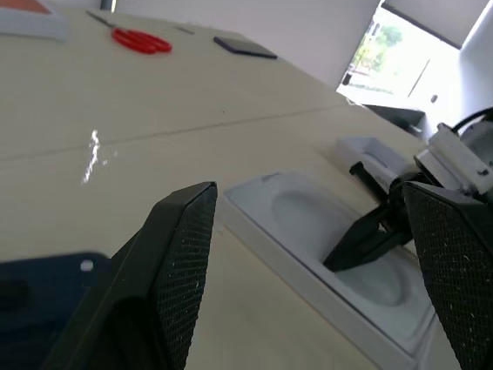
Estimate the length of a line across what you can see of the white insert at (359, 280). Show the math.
Physical size ≈ 17.4 cm
Edge pixels: (250, 181), (427, 341)
Size in pixels = √((427 - 250)² + (341 - 181)²) = 239 px
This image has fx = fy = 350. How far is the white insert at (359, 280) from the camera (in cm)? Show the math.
Depth = focal length × physical size / size in pixels = 350 × 17.4 / 239 = 25.5 cm
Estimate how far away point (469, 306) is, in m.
0.07
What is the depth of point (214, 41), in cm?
73.0
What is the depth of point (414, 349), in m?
0.21
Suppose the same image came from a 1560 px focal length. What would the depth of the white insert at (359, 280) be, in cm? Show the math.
Depth = focal length × physical size / size in pixels = 1560 × 17.4 / 239 = 113.6 cm
